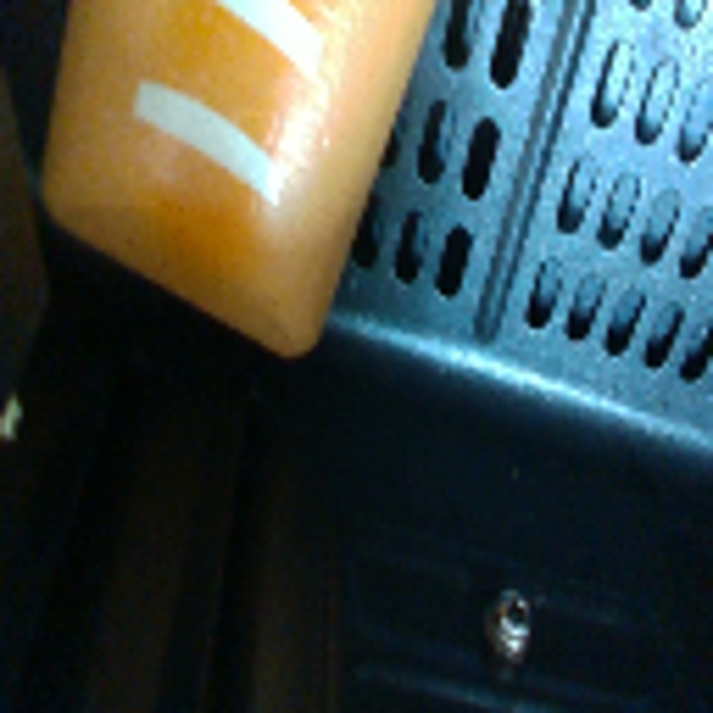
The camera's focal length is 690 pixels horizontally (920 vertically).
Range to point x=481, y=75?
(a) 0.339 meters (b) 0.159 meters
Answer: (b)
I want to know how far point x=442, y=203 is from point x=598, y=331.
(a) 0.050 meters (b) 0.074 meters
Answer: (a)
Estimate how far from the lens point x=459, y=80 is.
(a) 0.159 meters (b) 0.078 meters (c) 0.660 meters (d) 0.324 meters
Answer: (a)
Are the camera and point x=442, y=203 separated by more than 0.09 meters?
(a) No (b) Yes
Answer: (b)
